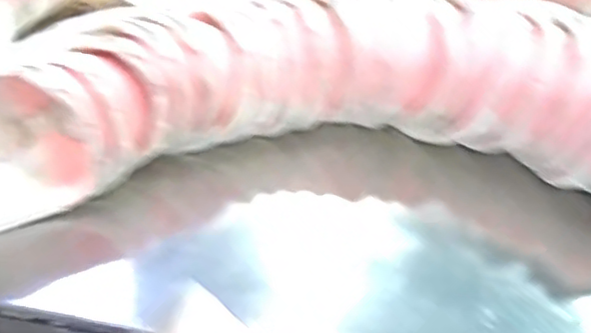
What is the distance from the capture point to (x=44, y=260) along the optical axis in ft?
2.076

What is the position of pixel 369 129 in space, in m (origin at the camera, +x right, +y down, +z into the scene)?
(0.079, -0.039, 0.694)

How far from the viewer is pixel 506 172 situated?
2.111ft

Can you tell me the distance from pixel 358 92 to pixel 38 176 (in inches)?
12.98

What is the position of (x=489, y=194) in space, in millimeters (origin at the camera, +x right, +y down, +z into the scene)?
(195, 28, 650)

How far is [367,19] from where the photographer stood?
0.643 m

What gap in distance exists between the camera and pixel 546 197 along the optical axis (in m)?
0.630

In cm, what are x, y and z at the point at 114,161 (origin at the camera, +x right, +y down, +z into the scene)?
(-17.3, -0.4, 62.0)

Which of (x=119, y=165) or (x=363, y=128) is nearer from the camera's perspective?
(x=119, y=165)

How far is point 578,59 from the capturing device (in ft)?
1.894

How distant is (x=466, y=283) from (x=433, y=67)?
209mm

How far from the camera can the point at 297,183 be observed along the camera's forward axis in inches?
27.41

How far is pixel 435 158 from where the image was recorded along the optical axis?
671 millimetres

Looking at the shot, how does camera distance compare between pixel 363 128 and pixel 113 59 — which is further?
pixel 363 128

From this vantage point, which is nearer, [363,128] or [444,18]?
[444,18]

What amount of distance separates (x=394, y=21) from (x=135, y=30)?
25.0 cm

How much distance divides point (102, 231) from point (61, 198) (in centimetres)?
5.1

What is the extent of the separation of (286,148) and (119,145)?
17.8cm

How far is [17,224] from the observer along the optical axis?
62.0 cm

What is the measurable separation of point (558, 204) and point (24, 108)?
0.526m

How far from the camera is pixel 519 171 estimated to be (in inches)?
25.14
